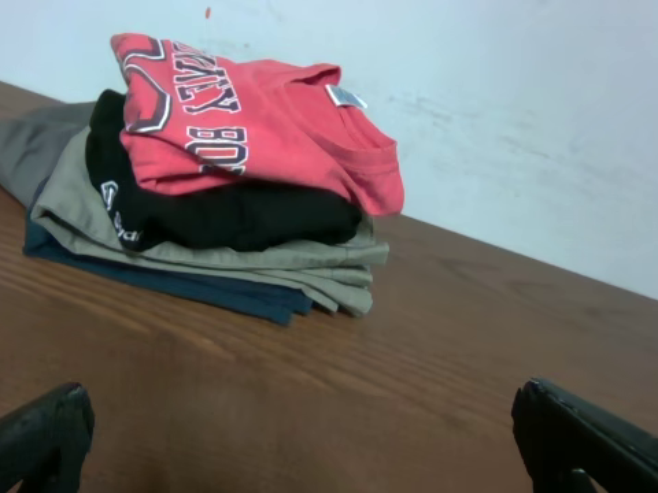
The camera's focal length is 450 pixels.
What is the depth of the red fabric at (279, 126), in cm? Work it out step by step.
Physical size ~ 21.6 cm
Endpoints: (125, 111), (388, 137)
Size in pixels = sqrt((388 - 125)**2 + (137 - 111)**2) = 264 px
Depth = focal length * physical size / size in pixels = 450 * 21.6 / 264 = 36.8 cm
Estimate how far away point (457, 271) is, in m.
0.529
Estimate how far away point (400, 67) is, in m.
0.519
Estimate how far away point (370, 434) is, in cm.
29.7
